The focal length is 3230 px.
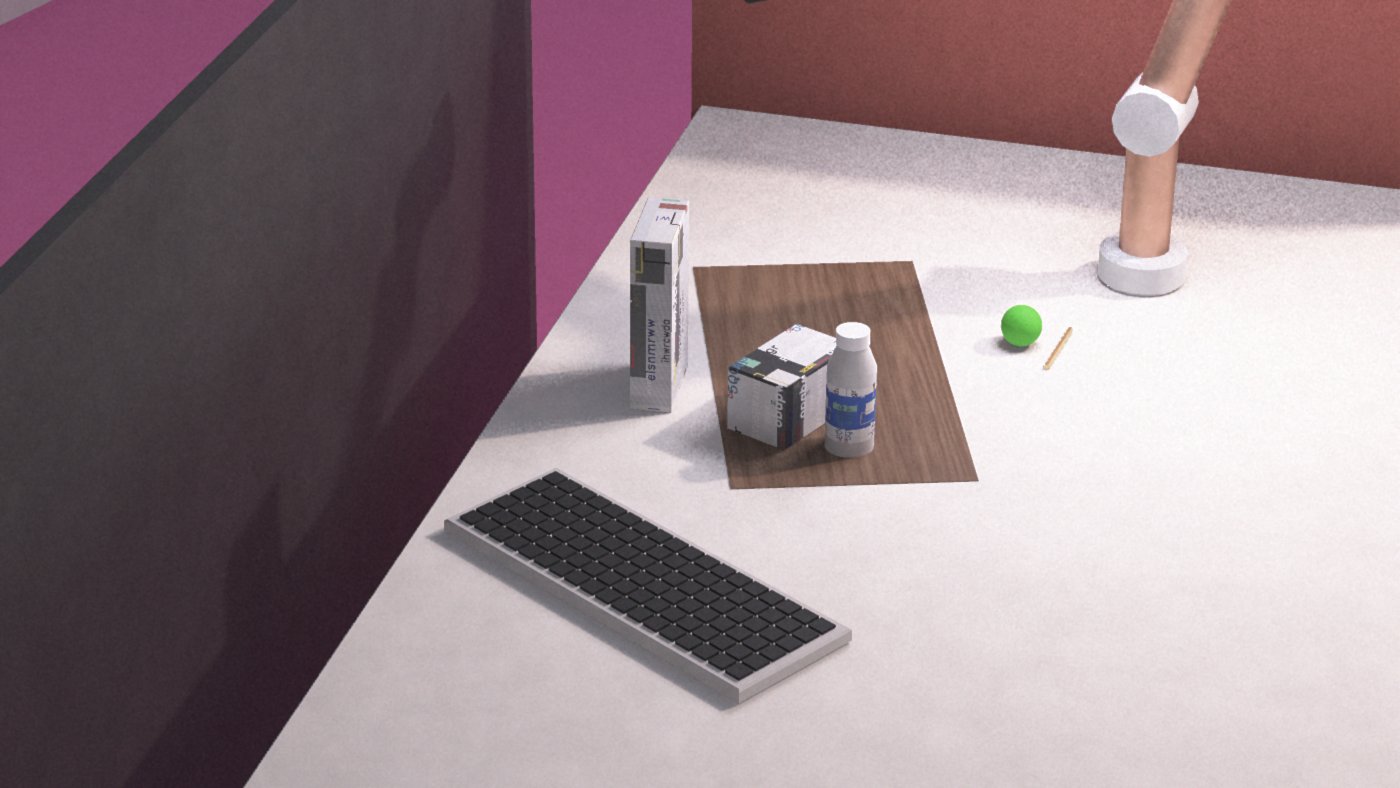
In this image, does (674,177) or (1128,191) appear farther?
(674,177)

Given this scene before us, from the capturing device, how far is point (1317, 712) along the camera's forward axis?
2.547 meters

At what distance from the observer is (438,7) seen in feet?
10.728

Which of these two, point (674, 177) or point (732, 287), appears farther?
point (674, 177)

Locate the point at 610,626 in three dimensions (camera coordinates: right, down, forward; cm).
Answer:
(-7.3, 19.0, 263.9)

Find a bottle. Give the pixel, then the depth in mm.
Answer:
[851, 393], 2854 mm

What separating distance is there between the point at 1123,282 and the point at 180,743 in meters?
1.017

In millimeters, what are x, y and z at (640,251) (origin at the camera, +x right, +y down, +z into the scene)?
(-53, -127, 2880)

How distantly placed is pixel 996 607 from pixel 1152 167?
622 millimetres

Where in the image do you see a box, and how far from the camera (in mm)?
(781, 387), 2867 mm

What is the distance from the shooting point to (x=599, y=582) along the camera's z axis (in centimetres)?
267.2

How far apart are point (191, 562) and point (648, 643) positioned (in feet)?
1.516

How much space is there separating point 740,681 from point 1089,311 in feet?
2.452

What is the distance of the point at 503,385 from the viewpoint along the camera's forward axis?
367.5 centimetres

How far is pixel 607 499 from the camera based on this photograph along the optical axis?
2.788 meters

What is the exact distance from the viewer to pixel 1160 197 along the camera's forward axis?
313.2 cm

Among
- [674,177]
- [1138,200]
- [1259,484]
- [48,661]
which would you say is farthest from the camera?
[674,177]

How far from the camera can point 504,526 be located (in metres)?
2.754

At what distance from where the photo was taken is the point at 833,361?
9.365 ft
